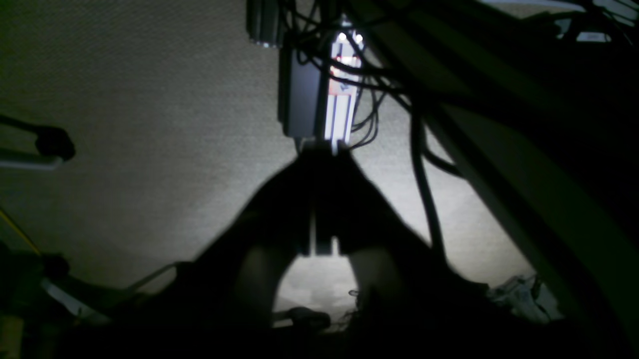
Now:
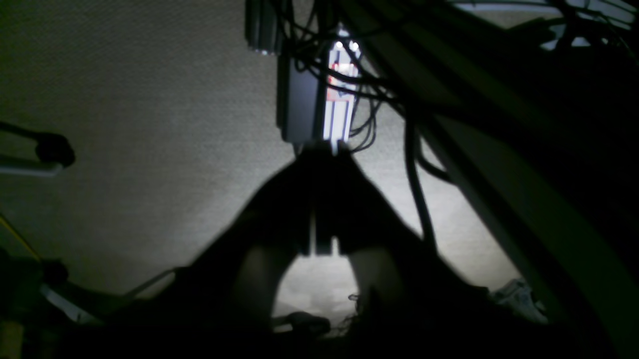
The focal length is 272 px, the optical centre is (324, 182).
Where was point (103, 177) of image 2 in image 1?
[103, 171]
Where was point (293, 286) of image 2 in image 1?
[294, 282]
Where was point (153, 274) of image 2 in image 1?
[154, 269]
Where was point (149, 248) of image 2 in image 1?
[149, 243]
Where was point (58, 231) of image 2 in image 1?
[59, 225]
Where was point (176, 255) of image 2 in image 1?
[178, 249]
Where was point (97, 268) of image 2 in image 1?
[98, 262]
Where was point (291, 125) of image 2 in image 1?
[292, 120]
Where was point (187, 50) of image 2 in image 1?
[188, 42]
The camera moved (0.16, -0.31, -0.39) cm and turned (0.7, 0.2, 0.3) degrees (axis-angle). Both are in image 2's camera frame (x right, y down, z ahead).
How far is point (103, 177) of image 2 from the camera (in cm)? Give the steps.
In image 1: (103, 171)
Lens distortion: small
With the camera's turn undone = (103, 171) rotated by (-0.7, -0.2, -0.3) degrees = (101, 175)
Parallax in x = 101 − 103 = -2 px, too small to triangulate
Estimated depth ≈ 70.8 cm
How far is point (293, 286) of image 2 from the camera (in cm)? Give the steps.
In image 1: (294, 282)
Lens distortion: small
With the camera's turn undone = (294, 282) rotated by (-0.7, -0.2, -0.3) degrees = (293, 286)
Parallax in x = 293 − 293 = 0 px, too small to triangulate
Estimated depth ≈ 116.4 cm
